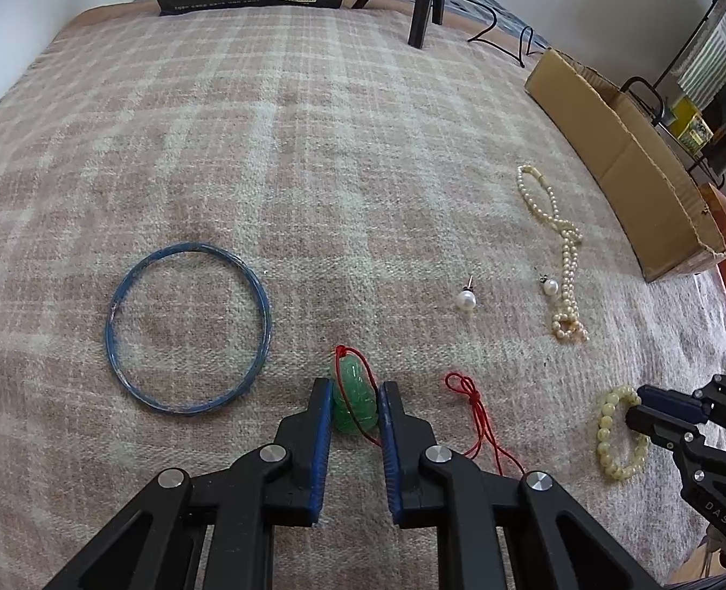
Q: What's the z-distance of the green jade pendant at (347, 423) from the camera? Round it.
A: Approximately 0.11 metres.
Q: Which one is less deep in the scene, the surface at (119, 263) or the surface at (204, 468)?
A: The surface at (204, 468) is in front.
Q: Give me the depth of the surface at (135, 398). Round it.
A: 0.10 metres, roughly.
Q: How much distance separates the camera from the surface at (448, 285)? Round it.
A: 0.15 metres from the camera.
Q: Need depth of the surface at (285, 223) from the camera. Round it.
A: Approximately 0.14 metres.
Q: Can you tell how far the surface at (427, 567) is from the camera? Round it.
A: The depth is 0.10 metres.
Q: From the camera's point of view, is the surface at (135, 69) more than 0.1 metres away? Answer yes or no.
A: Yes
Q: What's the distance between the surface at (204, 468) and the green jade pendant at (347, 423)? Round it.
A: About 0.06 metres, straight-line.
